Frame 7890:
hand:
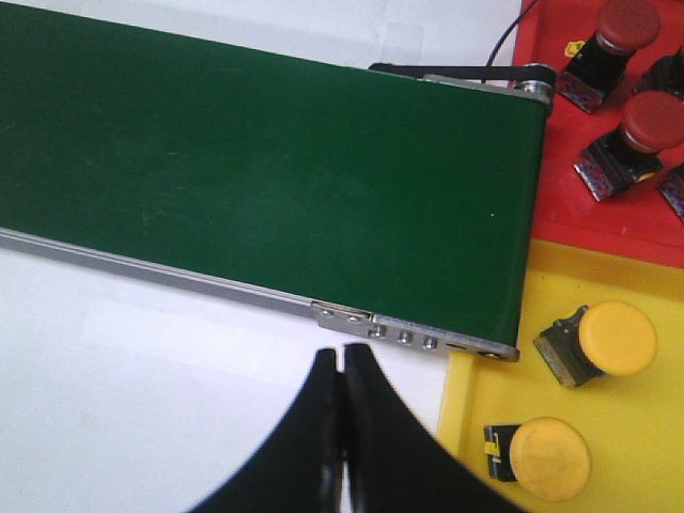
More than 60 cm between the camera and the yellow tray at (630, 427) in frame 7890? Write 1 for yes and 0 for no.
0
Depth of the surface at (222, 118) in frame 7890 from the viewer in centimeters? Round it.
32 cm.
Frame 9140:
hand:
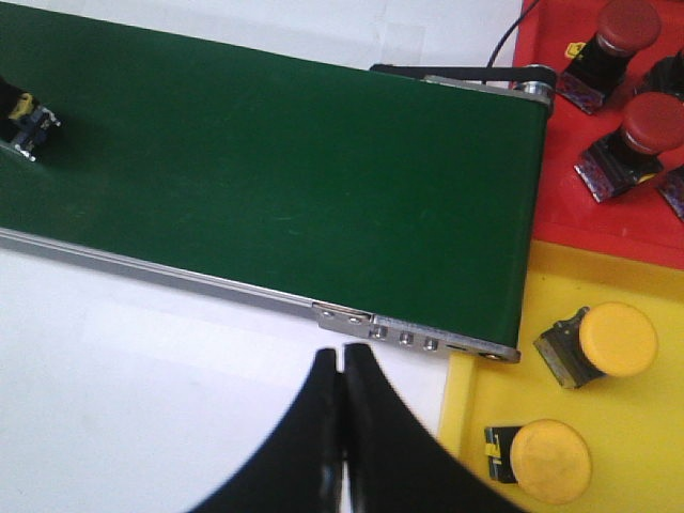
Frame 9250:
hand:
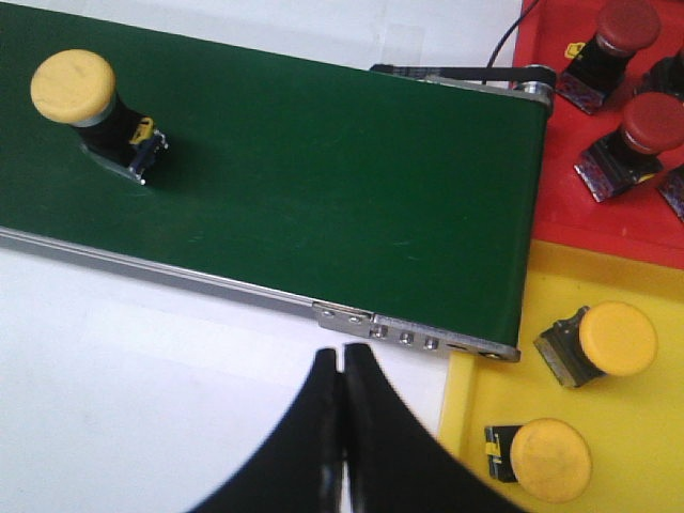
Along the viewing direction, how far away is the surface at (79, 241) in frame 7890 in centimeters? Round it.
30 cm.
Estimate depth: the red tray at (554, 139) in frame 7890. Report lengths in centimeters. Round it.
39 cm.
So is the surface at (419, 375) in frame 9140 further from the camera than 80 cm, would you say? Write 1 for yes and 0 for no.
0
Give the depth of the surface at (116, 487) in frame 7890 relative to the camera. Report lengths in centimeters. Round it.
33 cm.
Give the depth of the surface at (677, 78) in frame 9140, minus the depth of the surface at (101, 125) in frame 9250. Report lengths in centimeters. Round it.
7 cm.
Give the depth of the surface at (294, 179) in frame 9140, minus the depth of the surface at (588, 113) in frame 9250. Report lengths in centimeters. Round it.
-8 cm.
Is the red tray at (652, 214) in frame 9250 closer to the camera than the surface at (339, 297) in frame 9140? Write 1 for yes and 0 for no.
0
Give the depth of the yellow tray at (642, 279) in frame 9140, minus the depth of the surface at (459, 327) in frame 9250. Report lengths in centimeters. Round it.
6 cm.
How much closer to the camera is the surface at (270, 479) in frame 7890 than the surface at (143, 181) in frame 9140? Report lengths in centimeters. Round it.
24 cm.
